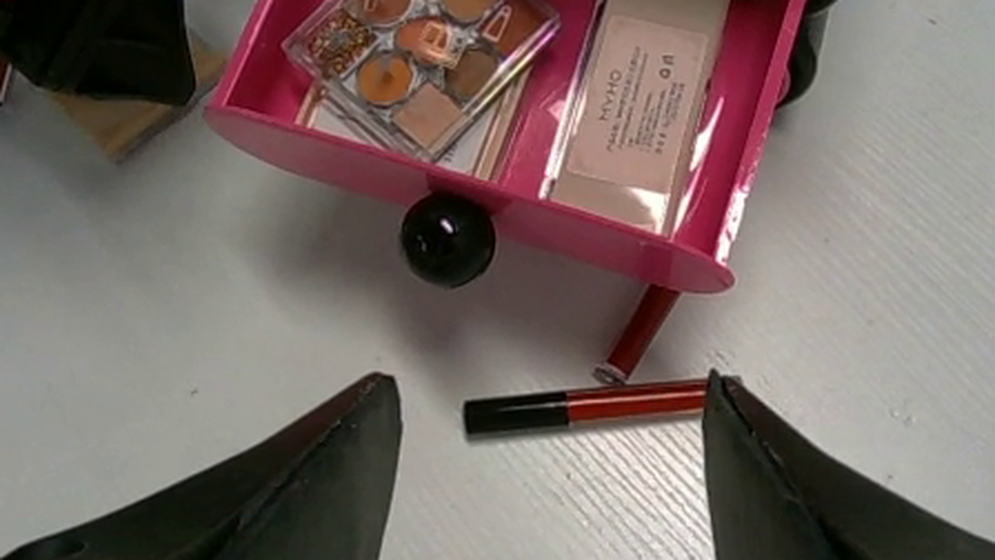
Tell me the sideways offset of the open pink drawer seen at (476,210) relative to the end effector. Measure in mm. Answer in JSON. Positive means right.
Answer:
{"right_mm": -29}
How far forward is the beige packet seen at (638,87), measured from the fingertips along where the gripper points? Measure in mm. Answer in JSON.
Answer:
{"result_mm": 160}
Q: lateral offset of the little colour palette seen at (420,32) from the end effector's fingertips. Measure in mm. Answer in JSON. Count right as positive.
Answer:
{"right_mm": -52}
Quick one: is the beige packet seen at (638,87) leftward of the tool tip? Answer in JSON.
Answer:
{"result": false}
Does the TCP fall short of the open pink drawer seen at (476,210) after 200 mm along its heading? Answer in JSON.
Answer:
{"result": false}
